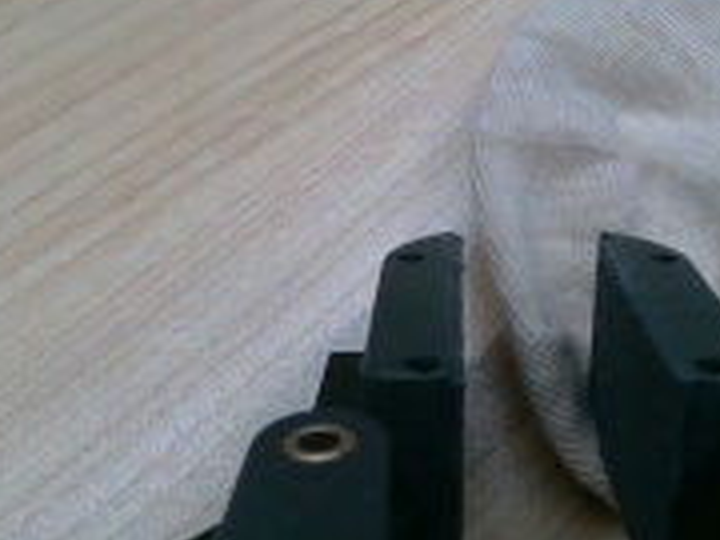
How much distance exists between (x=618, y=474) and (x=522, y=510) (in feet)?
0.064

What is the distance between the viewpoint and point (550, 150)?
0.368 feet

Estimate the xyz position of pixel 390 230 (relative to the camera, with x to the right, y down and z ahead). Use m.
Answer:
(0.005, -0.006, 0.128)

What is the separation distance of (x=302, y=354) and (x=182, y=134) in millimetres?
43

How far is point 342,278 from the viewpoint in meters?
0.124

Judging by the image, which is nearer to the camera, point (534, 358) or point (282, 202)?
point (534, 358)

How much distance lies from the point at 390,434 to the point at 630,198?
0.052 metres

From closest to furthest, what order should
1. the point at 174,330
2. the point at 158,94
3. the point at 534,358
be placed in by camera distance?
the point at 534,358 → the point at 174,330 → the point at 158,94

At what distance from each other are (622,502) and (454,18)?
93 mm

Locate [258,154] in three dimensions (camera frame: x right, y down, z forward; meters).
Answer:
(-0.015, -0.018, 0.137)

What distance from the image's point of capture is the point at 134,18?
15.3 cm

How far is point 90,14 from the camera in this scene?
154 millimetres

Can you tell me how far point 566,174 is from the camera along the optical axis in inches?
4.37

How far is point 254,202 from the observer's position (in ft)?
0.433

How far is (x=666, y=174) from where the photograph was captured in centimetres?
11.0

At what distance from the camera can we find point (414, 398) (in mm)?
73

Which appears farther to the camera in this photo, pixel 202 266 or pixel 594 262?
pixel 202 266

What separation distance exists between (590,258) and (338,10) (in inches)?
2.87

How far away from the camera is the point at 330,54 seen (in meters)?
0.146

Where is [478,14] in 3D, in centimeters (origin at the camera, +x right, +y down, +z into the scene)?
(2.1, -4.5, 15.0)

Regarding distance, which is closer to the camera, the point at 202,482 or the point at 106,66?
the point at 202,482

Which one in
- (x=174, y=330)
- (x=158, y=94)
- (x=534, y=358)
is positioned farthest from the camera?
(x=158, y=94)

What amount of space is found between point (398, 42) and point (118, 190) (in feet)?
0.170
